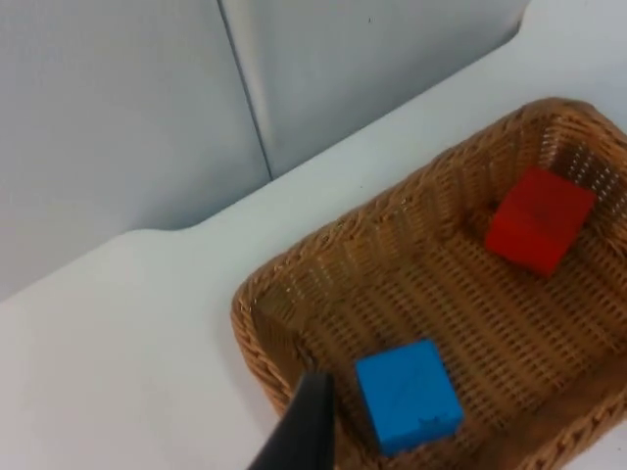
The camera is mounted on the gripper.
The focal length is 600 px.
If the robot picked up the solid red cube at (539, 219), it would carry it to the blue cube at (414, 408) by moving it to the left in the frame.
The side of the image the solid red cube at (539, 219) must move toward to reach the basket at (399, 273) is the left.
The vertical direction in the picture that takes the basket at (399, 273) to the blue cube at (414, 408) is down.
Sliding the solid red cube at (539, 219) over to the blue cube at (414, 408) would move it in the image in this vertical direction: down.
